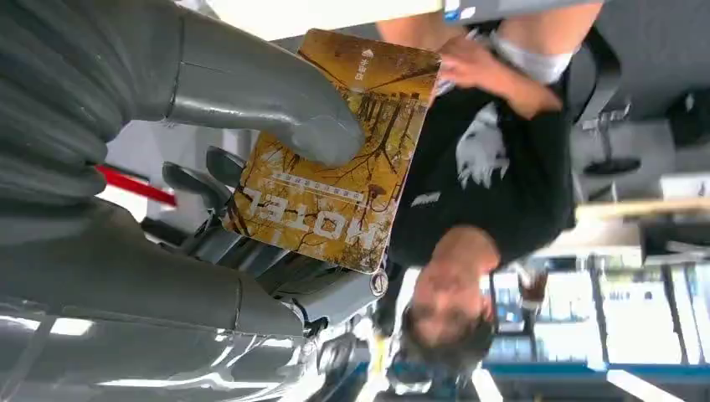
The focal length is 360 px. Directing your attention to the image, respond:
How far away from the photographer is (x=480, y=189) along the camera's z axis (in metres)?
0.88

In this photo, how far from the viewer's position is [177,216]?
1.22m

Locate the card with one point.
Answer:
(345, 182)

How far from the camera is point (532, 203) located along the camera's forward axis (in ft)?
2.78

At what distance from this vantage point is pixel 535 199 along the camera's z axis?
844 mm

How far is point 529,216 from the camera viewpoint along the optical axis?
0.85m

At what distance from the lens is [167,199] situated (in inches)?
47.30
